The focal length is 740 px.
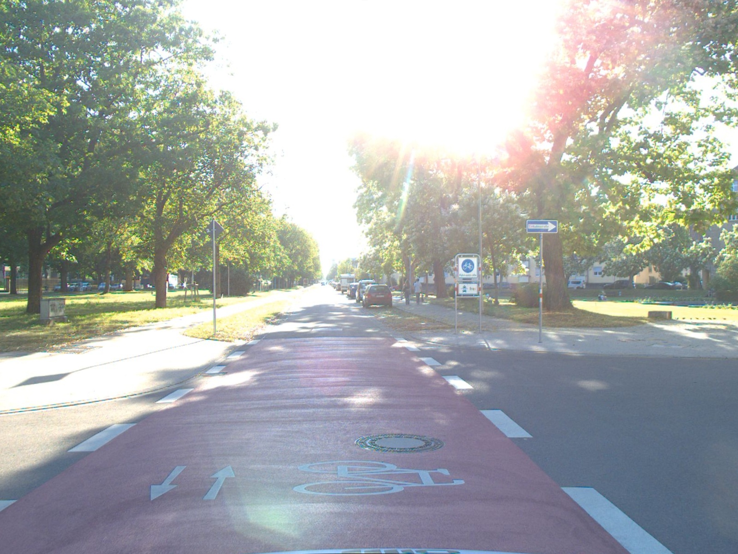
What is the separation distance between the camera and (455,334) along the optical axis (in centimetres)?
2101

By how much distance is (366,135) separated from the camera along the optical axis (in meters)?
24.8

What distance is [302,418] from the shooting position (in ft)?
27.1

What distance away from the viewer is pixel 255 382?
1169cm

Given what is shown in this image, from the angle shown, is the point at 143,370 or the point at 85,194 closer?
the point at 143,370

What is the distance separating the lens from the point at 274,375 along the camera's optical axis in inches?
501

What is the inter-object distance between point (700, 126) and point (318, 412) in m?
24.9

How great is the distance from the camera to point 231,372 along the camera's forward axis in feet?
43.8

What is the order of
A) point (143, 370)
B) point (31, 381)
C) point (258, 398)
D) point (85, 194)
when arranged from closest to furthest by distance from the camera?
point (258, 398) → point (31, 381) → point (143, 370) → point (85, 194)

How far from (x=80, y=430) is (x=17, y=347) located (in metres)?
9.27

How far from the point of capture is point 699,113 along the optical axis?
3032 centimetres

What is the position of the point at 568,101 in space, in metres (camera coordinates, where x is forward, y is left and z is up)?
(22.92, -6.14, 5.14)

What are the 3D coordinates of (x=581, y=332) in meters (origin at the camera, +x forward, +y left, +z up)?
(20.83, -5.93, -1.46)

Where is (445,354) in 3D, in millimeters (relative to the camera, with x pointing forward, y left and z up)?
(15547, -1601, -1534)

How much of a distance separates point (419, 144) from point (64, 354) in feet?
52.4

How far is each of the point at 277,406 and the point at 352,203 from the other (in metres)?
69.2

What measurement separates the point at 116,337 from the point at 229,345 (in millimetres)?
3000

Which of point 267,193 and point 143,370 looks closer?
point 143,370

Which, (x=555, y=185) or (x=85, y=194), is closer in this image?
(x=555, y=185)

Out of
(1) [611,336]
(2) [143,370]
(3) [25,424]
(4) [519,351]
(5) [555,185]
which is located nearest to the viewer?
(3) [25,424]

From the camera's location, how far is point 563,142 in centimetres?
2757

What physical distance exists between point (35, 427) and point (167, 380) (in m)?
4.28

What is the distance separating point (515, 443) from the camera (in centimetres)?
700
